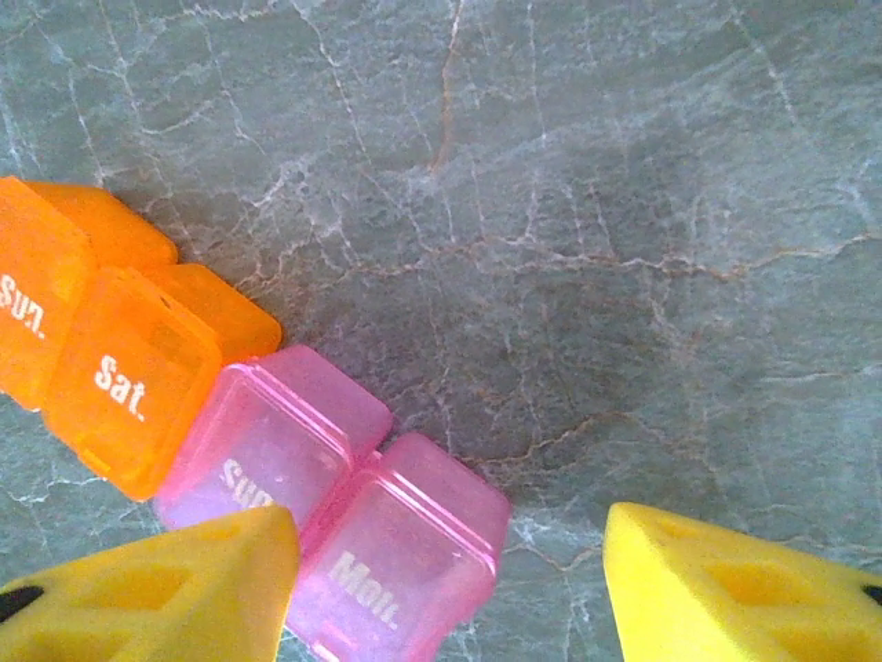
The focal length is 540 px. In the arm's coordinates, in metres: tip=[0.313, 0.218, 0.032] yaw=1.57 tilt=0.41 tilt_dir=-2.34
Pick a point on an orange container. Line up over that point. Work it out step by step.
Orange container: at (155, 334)
Going straight down, the gripper lands at: (448, 529)
Error right in the image ~ -0.050 m
Error up in the image ~ 0.033 m
Image right, in the arm's axes = (cos(yaw), sin(yaw)) = (cos(1.57), sin(1.57)) = (0.001, 1.000)
Image up, in the arm's axes = (-sin(yaw), cos(yaw)) = (-1.000, 0.001)
Move = error right * image right + error up * image up = -0.050 * (0.001, 1.000) + 0.033 * (-1.000, 0.001) = (-0.033, -0.050) m
New position = tip + move = (0.313, 0.218) + (-0.033, -0.050) = (0.280, 0.168) m
Distance to move = sqrt((-0.033)**2 + (-0.050)**2) = 0.060 m
Lined up to begin with (within 0.02 m)? 0.060 >= 0.02, so no
